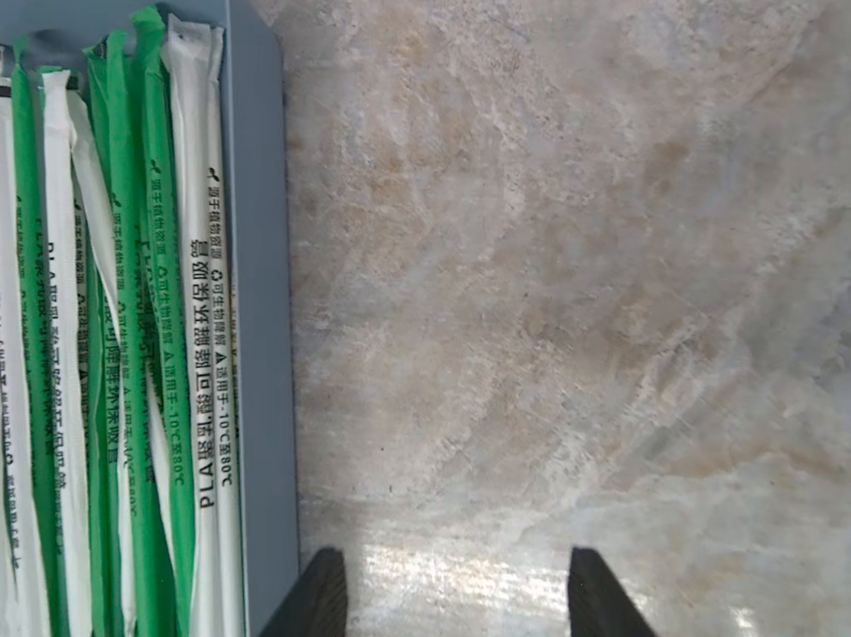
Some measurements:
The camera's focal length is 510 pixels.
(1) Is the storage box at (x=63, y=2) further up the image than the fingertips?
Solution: Yes.
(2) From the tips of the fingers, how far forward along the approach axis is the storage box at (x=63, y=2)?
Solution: Roughly 15.8 centimetres.
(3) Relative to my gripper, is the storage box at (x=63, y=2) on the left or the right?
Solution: Left.
